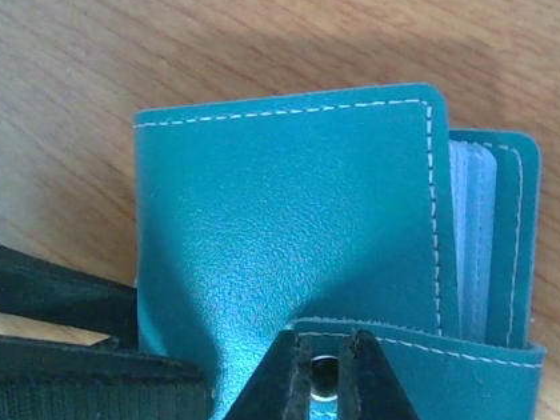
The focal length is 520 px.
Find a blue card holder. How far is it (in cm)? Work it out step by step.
Pixel: (328, 215)
Edges: (139, 293), (530, 289)
Apparent size = sqrt((530 - 139)^2 + (293 - 289)^2) = 391 px
Actual size: about 7.8 cm
Distance from the camera = focal length * actual size / apparent size = 520 * 7.8 / 391 = 10.4 cm
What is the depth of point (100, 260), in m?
0.14
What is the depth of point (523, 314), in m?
0.10
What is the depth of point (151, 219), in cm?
10.6
